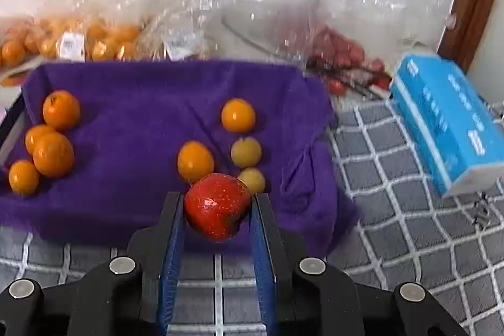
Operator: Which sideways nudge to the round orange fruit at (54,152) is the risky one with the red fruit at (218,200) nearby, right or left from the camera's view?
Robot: right
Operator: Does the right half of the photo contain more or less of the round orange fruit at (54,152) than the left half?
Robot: less
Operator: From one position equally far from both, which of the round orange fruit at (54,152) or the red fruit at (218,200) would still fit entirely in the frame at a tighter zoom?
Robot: the red fruit
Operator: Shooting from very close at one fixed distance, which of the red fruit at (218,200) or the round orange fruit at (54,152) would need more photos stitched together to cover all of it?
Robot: the round orange fruit
